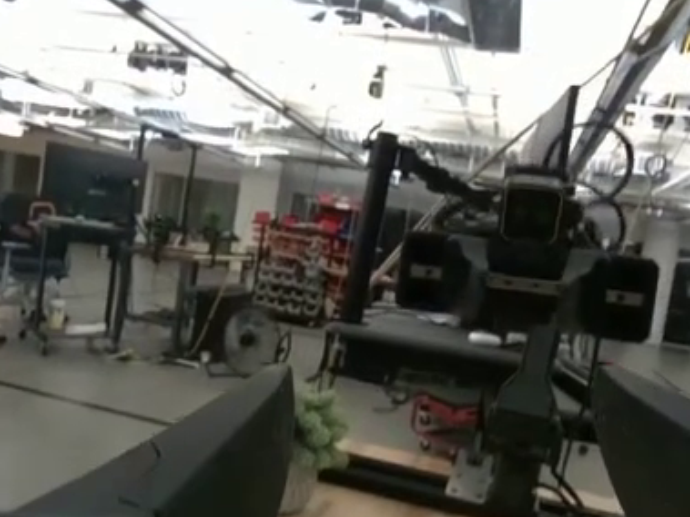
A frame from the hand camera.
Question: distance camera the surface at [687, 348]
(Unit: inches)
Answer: around 165.2 inches

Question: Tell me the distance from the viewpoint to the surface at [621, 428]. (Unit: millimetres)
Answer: around 90 millimetres

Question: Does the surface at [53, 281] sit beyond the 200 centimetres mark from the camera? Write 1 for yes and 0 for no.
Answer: 1

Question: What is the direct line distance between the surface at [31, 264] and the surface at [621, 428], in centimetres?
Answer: around 460.8 centimetres

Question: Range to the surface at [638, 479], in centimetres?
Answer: around 8.5 centimetres

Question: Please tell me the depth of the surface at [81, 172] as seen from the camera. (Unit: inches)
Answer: around 173.2 inches

